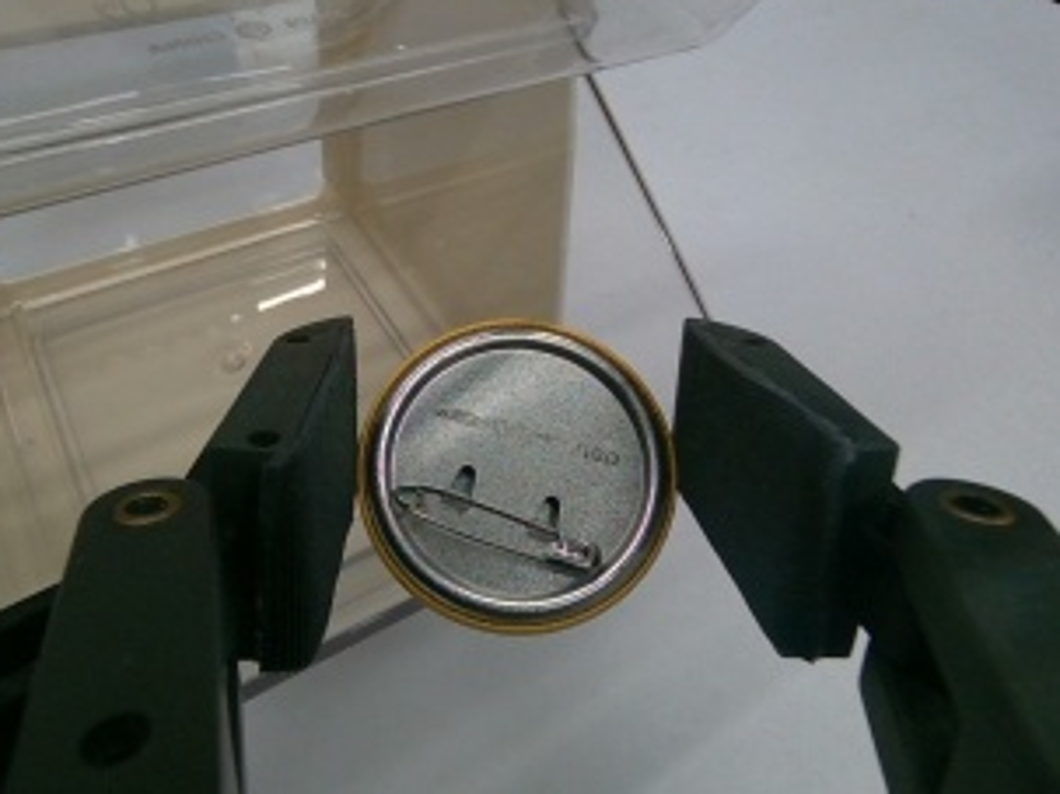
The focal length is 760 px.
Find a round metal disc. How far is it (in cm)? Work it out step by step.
Position in the image: (516, 456)
Opposite edges: (517, 323), (517, 631)
Apparent span = 631 - 323 = 308 px
Physical span ≈ 4.3 cm
Depth = focal length × physical span / apparent span = 760 × 4.3 / 308 = 10.6 cm
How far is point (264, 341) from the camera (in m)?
0.23
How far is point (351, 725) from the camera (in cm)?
16.8
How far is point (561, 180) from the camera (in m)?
0.16
